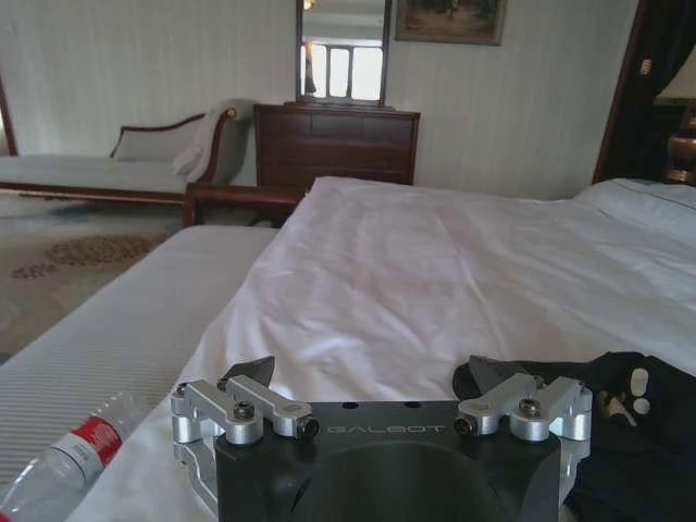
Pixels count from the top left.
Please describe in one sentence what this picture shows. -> The picture shows a bedroom viewed from above an open robotic gripper, with a bed covered in white linen, a plastic bottle and a piece of black fabric nearby, and a chaise longue, a dark wooden chest of drawers and a mirror in the background.
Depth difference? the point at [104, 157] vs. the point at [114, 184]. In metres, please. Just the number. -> 0.56
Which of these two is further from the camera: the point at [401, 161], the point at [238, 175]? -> point at [238, 175]
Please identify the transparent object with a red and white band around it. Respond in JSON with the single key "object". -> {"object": "plastic bottle"}
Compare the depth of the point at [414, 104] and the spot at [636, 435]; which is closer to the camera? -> spot at [636, 435]
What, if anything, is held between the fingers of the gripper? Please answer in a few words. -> Nothing; the gripper is empty.
